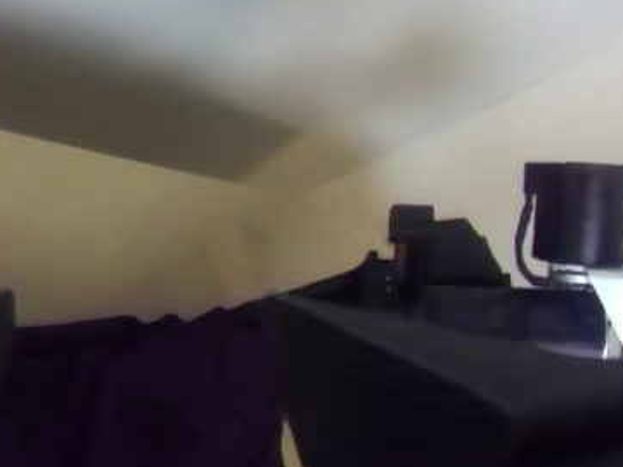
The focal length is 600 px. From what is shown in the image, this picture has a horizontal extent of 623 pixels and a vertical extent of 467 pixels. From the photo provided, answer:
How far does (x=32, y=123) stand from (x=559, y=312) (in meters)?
0.606

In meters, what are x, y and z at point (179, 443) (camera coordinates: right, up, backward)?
(-0.063, -0.112, -0.295)

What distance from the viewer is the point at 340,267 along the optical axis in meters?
0.551

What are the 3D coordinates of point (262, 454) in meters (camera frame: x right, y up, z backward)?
(-0.022, -0.126, -0.326)

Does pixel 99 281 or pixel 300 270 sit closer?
pixel 99 281

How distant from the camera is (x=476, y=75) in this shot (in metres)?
0.819

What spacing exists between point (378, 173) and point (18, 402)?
3.026 ft

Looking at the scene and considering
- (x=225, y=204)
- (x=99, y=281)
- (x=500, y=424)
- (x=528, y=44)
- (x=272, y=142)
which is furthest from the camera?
(x=272, y=142)

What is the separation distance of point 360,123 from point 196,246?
54.8 cm

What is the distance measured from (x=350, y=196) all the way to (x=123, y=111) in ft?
1.865

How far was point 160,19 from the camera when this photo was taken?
52.1cm

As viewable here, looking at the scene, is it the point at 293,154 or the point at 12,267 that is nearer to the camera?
the point at 12,267

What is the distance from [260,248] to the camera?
0.453m

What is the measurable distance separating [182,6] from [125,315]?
0.318m

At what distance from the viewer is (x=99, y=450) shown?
0.831 ft

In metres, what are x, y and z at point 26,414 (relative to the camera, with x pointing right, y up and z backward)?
(-0.121, -0.085, -0.237)

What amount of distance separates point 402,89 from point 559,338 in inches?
22.07

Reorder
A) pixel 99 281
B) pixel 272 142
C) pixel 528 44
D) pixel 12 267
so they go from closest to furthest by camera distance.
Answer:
pixel 12 267, pixel 99 281, pixel 528 44, pixel 272 142

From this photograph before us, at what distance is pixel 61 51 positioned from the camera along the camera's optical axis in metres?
0.526

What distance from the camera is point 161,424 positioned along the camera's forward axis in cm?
29.6

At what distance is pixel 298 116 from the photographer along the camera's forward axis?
2.657 feet

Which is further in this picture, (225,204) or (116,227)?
(225,204)

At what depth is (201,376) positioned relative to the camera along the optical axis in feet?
1.062
